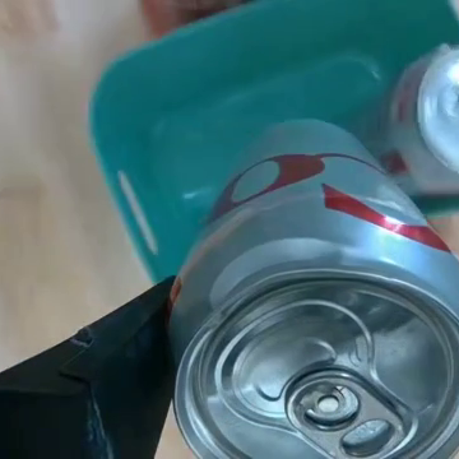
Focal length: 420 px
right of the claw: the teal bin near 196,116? no
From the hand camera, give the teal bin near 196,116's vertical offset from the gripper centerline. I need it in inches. up by 1.1in
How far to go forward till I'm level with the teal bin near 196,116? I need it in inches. 7.4in
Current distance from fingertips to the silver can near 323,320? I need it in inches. 1.8in
